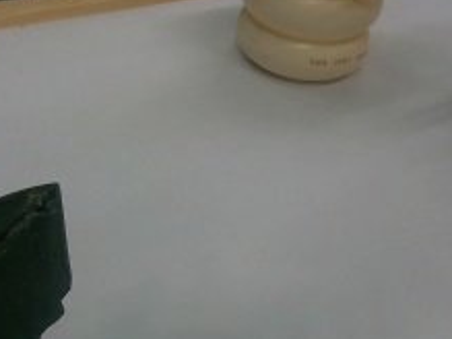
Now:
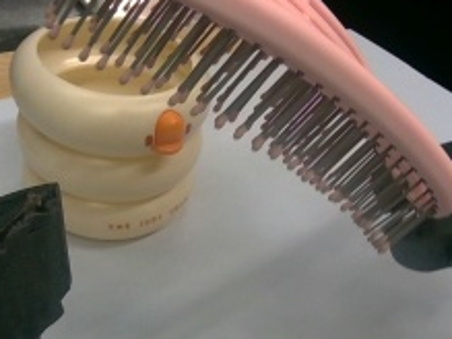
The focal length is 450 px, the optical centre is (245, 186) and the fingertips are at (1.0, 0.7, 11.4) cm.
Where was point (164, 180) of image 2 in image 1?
[357, 22]
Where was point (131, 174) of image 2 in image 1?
[335, 9]
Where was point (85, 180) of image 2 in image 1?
[299, 17]
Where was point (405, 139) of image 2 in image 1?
out of view
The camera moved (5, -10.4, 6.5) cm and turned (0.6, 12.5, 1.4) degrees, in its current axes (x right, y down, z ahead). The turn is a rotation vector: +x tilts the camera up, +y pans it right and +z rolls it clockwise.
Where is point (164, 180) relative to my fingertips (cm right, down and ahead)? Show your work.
Match in image 1: (357, 22)
Lens distortion: small
With the camera's turn undone = (357, 22) rotated by (-0.6, -12.5, -1.4) degrees = (253, 30)
Parallax in y = 30 - 180 = -150 px
Pixels from centre = 30 - 186 = -156 px
Depth = (focal length * move down - pixels from centre * move ahead) / parallax = (450 * (-10.4) - (-156) * 6.5) / (-150) = (-4680 - (-1014)) / (-150) = -3666 / (-150) = 24.4 cm
Right of the camera = (x - centre x) * depth / focal length = (164 - 245) * 24.4 / 450 = -4.4 cm
Down from the camera = (y - centre y) * depth / focal length = (180 - 186) * 24.4 / 450 = -0.3 cm
Offset = (right, down, depth) - fingertips = (-4.4, -0.3, 24.4) - (1.0, 0.7, 11.4) = (-5.4, -1.0, 13.0) cm
Would closing now pinch that exact spot? no
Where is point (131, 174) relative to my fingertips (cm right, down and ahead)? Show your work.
Match in image 1: (335, 9)
Lens distortion: small
With the camera's turn undone = (335, 9) rotated by (-0.6, -12.5, -1.4) degrees = (231, 17)
Parallax in y = 17 - 174 = -157 px
Pixels from centre = 17 - 186 = -169 px
Depth = (focal length * move down - pixels from centre * move ahead) / parallax = (450 * (-10.4) - (-169) * 6.5) / (-157) = (-4680 - (-1098.5)) / (-157) = -3581.5 / (-157) = 22.8 cm
Right of the camera = (x - centre x) * depth / focal length = (131 - 245) * 22.8 / 450 = -5.8 cm
Down from the camera = (y - centre y) * depth / focal length = (174 - 186) * 22.8 / 450 = -0.6 cm
Offset = (right, down, depth) - fingertips = (-5.8, -0.6, 22.8) - (1.0, 0.7, 11.4) = (-6.8, -1.3, 11.4) cm
Would closing now pinch that exact spot? no
